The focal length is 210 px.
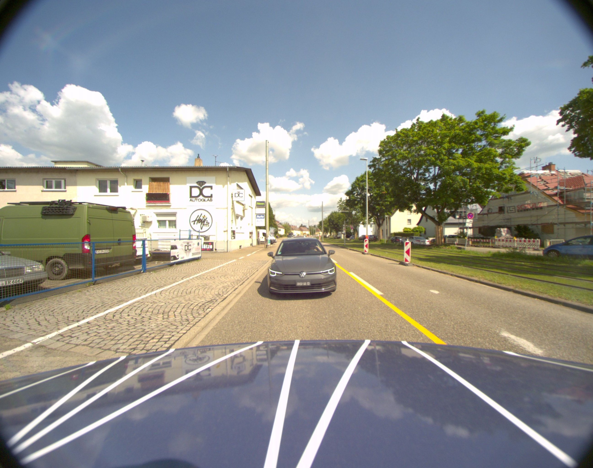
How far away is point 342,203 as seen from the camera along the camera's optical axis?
2219 inches

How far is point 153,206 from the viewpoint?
17879 millimetres

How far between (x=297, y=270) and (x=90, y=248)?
235 inches

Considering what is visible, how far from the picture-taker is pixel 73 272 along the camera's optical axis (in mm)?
6638

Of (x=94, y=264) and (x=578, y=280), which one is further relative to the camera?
(x=578, y=280)

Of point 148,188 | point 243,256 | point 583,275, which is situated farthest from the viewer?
point 148,188

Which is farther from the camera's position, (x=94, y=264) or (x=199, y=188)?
(x=199, y=188)

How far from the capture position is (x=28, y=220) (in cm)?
668

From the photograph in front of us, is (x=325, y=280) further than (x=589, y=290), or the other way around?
(x=589, y=290)

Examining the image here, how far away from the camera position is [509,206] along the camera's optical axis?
2780 centimetres

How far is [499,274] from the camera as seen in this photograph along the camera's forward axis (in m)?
8.64

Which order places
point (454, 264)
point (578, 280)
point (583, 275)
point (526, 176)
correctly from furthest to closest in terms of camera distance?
point (526, 176)
point (454, 264)
point (583, 275)
point (578, 280)

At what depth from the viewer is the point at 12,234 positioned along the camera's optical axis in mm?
6655

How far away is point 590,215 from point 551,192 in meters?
4.30

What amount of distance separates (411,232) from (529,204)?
61.3ft

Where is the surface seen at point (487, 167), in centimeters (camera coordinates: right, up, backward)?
(1551, 560, -1700)

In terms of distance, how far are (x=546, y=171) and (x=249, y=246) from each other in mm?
40472

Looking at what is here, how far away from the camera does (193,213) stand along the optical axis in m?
17.9

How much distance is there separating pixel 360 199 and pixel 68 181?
123 ft

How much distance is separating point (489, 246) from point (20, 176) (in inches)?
1897

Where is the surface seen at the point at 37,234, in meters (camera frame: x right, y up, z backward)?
(-8.26, 0.07, -6.62)

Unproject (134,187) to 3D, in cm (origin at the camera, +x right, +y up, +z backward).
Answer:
(-1416, 425, -1810)

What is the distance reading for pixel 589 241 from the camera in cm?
1115
